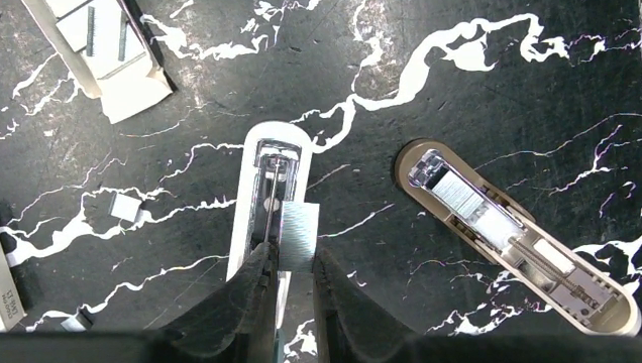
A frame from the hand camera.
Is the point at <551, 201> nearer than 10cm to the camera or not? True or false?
False.
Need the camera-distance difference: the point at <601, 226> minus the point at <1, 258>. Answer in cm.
Around 4.1cm.
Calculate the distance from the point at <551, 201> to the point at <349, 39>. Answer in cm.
Around 12.9cm.
